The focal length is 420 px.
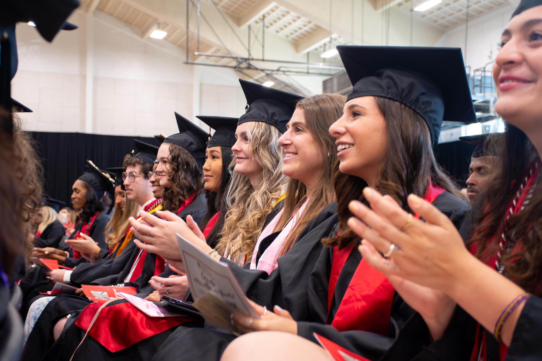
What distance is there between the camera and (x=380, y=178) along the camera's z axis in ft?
5.06

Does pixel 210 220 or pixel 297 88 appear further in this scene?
pixel 297 88

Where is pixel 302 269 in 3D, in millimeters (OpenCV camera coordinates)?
(130, 364, 1706)

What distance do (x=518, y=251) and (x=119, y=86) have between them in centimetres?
1293

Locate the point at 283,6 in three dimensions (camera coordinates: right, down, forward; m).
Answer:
(0.28, -3.94, 9.46)

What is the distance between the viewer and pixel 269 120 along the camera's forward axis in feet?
9.21

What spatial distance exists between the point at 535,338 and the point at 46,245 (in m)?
6.74

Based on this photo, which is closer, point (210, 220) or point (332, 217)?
point (332, 217)

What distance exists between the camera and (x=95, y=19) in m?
12.3

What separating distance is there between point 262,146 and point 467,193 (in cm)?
134

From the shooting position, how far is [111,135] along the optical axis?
12.5m

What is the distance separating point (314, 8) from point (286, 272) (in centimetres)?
909

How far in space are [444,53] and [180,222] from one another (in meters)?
1.34

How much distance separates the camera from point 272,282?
1701 mm

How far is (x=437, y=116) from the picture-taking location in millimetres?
1603

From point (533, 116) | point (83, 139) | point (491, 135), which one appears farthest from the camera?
point (83, 139)

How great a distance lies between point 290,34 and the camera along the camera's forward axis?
12602 mm

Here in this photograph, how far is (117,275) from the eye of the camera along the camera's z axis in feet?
12.0

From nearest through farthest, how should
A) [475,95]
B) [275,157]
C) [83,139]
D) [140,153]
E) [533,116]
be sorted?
[533,116], [275,157], [140,153], [475,95], [83,139]

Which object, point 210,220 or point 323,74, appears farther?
point 323,74

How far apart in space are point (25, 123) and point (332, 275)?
4.49 ft

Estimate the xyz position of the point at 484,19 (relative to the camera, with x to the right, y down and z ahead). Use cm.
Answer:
(536, -405, 1052)

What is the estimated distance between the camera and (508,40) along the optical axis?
3.58ft
